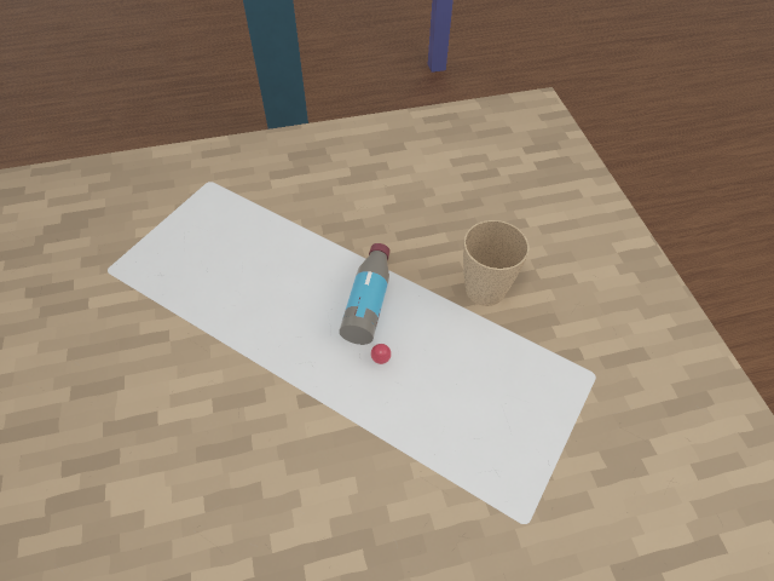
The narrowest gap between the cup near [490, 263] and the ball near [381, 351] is 0.145 meters.
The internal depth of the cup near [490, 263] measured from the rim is 0.101 meters.
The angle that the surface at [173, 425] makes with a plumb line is 90 deg.
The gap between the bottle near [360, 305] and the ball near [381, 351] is 0.008 meters.
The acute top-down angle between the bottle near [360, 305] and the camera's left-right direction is 78 deg.
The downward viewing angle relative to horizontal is 54 deg.
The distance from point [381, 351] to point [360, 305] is 0.069 meters.
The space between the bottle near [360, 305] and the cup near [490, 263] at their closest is 0.107 meters.
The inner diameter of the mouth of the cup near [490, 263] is 0.082 meters.
